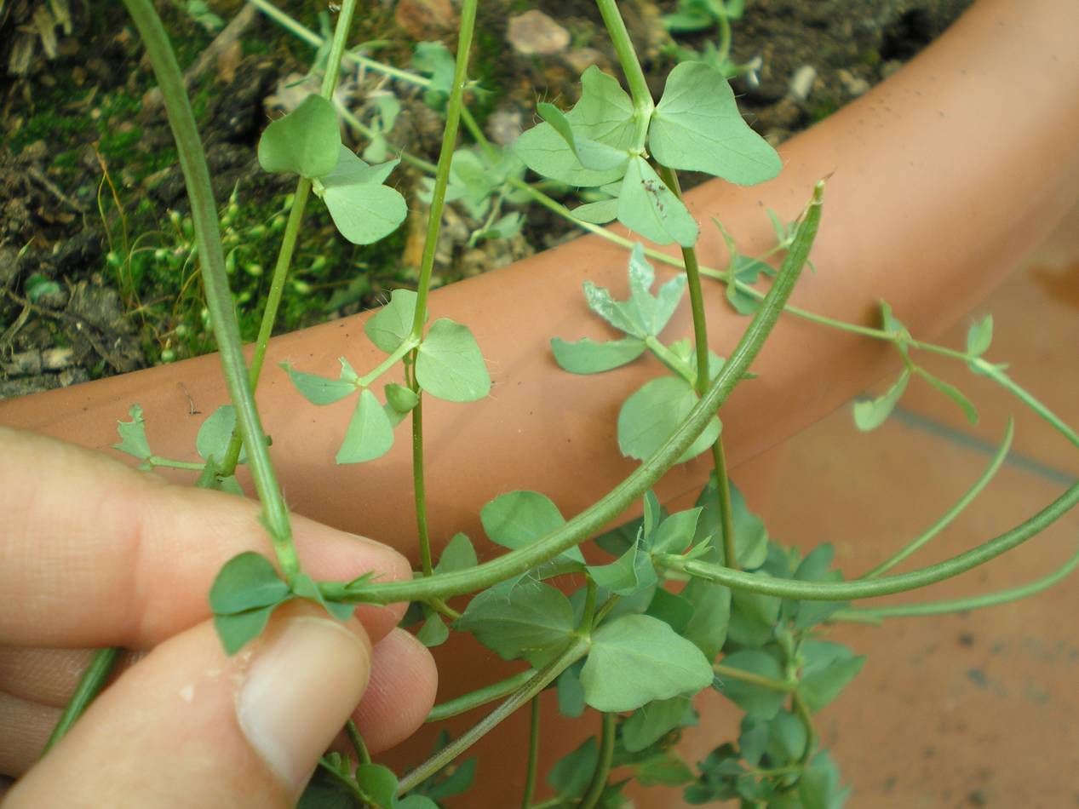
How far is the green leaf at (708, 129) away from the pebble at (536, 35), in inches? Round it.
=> ~3 in
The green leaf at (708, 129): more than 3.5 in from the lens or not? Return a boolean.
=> True
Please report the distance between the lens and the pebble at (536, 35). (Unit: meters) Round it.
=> Maybe 0.19 m.
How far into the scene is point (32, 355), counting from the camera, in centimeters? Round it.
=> About 17 cm from the camera.
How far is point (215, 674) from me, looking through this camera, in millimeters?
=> Close to 120 mm.
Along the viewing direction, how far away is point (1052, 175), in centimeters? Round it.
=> The camera is 17 cm from point (1052, 175).
